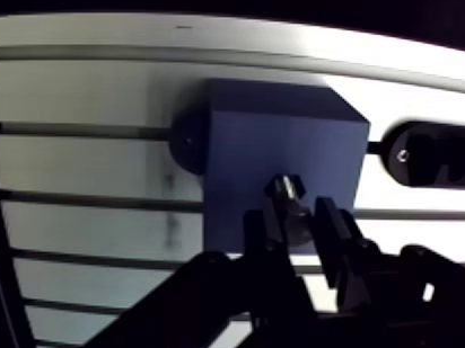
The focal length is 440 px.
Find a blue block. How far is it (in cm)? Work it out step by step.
Pixel: (287, 128)
Edges: (205, 166), (361, 166)
Apparent size = 361 - 205 = 156 px
Physical size ≈ 7.5 cm
Distance = focal length · physical size / apparent size = 440 · 7.5 / 156 = 21.2 cm
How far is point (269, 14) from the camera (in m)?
0.24
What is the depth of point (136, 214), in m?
0.29
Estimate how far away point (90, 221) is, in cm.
29.0
